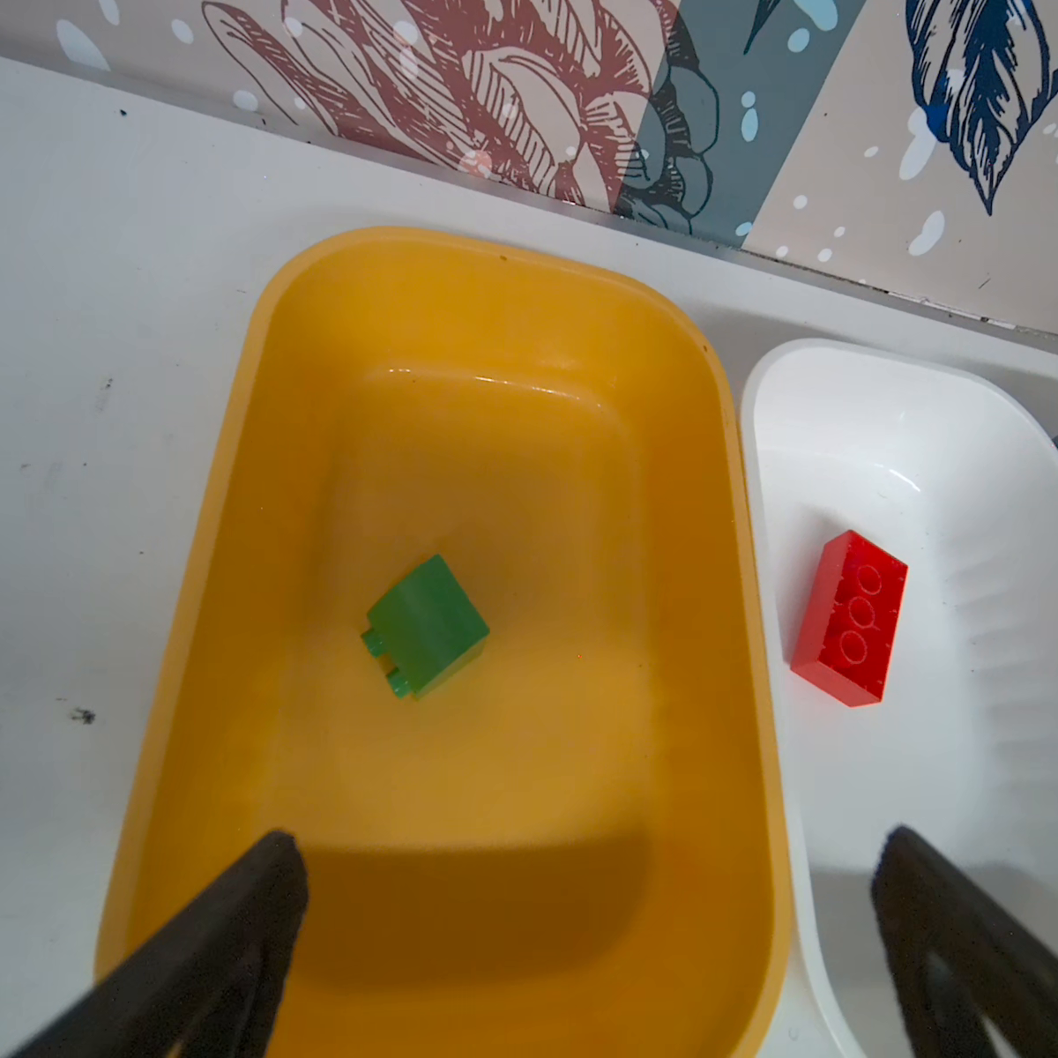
Question: Tell me how far into the scene the green lego sits, measured from the camera. In cm, please.
Answer: 19.6

Question: Please work out how wide the green lego is. In cm, please.
Answer: 3.7

Question: If you measured straight from the green lego seen at x=427, y=629 to the yellow tub seen at x=480, y=402 with a ruler, what would you get (cm)?
Answer: 10.6

